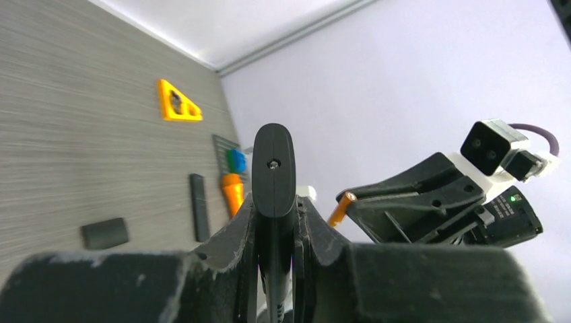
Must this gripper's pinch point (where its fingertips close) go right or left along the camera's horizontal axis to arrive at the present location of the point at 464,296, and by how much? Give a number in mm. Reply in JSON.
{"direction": "right", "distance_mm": 23}

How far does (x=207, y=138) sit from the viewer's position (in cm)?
77.0

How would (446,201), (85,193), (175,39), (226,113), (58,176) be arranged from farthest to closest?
1. (226,113)
2. (175,39)
3. (85,193)
4. (58,176)
5. (446,201)

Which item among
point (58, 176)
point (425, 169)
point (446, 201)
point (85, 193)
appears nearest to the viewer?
point (446, 201)

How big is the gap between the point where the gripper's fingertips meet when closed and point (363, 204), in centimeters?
11.0

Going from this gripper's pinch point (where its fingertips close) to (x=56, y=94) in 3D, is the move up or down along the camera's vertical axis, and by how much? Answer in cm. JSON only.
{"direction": "up", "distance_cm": 11.8}

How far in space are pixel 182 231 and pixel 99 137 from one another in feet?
0.737

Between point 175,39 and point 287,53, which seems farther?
point 287,53

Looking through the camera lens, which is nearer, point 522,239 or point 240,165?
point 522,239

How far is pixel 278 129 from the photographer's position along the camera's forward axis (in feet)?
0.341

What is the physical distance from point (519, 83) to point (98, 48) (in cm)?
98.3

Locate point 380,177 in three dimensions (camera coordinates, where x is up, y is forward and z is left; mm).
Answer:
(-46, 855, -278)

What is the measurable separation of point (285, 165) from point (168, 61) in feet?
2.422

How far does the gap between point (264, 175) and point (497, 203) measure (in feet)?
1.013

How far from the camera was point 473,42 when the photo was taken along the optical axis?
78.9cm

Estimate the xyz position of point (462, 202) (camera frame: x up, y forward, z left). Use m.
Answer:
(-0.034, 0.245, -0.150)

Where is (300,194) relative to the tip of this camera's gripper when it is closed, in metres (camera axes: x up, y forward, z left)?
(-0.068, 0.625, -0.043)

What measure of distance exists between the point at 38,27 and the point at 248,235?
542mm

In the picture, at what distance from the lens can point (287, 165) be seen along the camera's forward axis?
9.8cm

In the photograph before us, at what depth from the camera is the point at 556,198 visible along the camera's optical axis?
2.381ft

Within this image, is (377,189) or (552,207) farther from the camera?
(552,207)

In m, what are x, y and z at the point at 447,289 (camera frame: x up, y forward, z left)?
(-0.014, 0.031, -0.018)

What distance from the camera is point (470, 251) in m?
0.035

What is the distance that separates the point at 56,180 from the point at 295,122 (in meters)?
0.668

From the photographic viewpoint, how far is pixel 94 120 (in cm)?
46.5

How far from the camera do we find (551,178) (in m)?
0.729

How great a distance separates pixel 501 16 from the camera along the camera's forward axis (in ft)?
2.527
